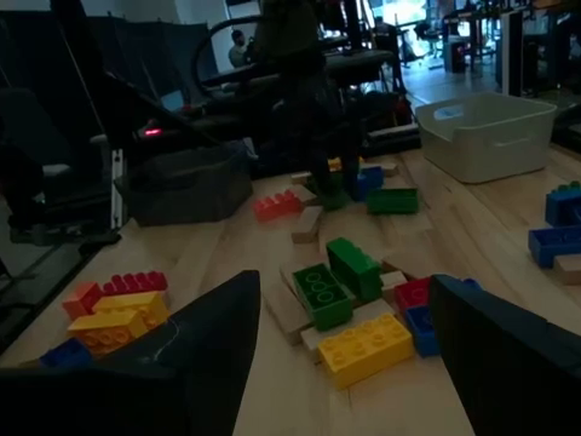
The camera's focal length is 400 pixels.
Q: In the horizontal range covered by the green brick located at (326,302) and the blue brick located at (70,355), is the blue brick located at (70,355) at the left or right end?
A: Left.
Q: A point further along the ray from the blue brick located at (70,355) past the blue block located at (573,240) lies on which side of the blue block located at (573,240), left or right?
A: Right.
Q: Making a two-panel strip of the green brick located at (326,302) and the blue block located at (573,240) arranged as they are in the photo, which panel goes on the left, the green brick located at (326,302) or the blue block located at (573,240)?
A: The green brick.
